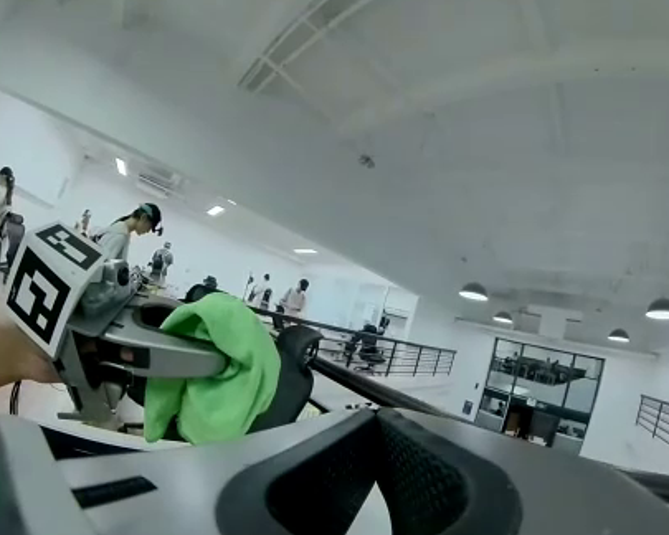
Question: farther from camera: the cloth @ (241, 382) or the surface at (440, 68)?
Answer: the surface at (440, 68)

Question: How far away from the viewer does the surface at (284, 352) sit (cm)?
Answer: about 113.0 cm

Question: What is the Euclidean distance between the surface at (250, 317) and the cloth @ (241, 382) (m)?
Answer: about 0.057 m

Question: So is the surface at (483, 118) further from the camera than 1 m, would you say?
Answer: yep

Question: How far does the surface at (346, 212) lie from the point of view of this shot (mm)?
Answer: about 4103 mm

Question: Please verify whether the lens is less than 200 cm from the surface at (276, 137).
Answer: nope

